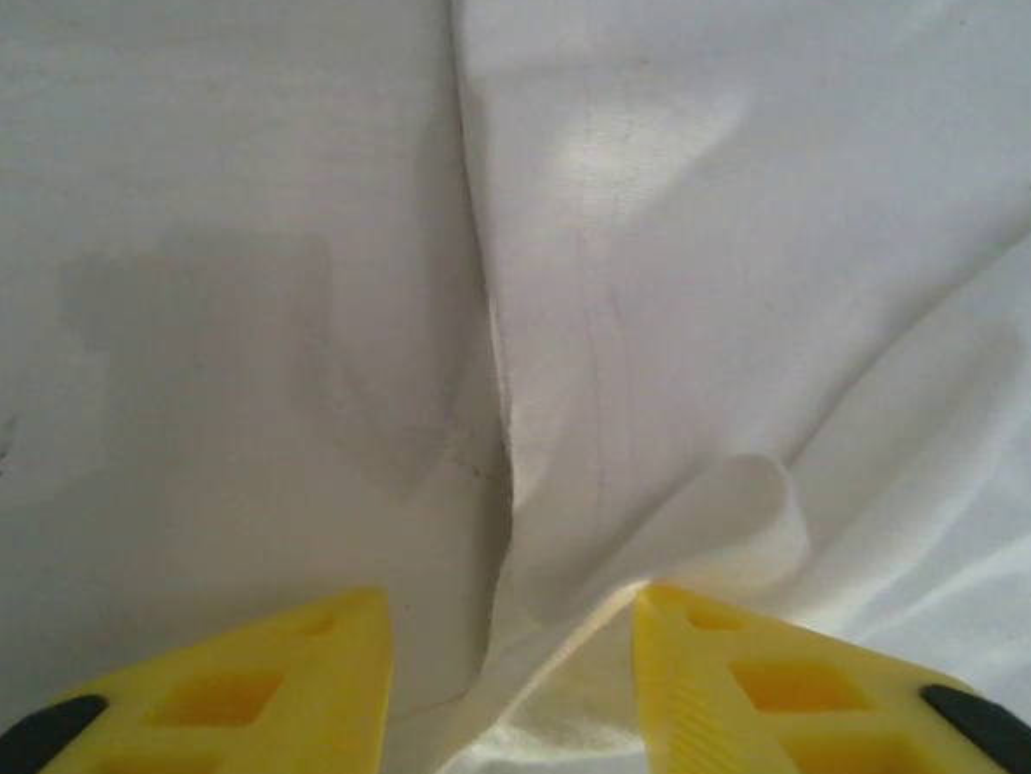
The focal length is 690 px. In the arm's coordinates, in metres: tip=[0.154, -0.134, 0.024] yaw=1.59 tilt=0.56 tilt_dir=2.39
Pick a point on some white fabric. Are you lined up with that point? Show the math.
White fabric: pixel (765, 171)
Where the gripper would land: (486, 597)
Offset right in the image: about 0.051 m
Offset up in the image: about 0.066 m
Image right, in the arm's axes = (cos(yaw), sin(yaw)) = (cos(1.59), sin(1.59)) = (-0.019, 1.000)
Image up, in the arm's axes = (-sin(yaw), cos(yaw)) = (-1.000, -0.019)
Move = offset right * image right + offset up * image up = 0.051 * (-0.019, 1.000) + 0.066 * (-1.000, -0.019) = (-0.067, 0.050) m
Target = tip + move = (0.154, -0.134) + (-0.067, 0.050) = (0.087, -0.084) m
Distance to move = sqrt((-0.067)^2 + 0.050^2) = 0.084 m
Lined up (within 0.02 m)? 0.084 >= 0.02, so no
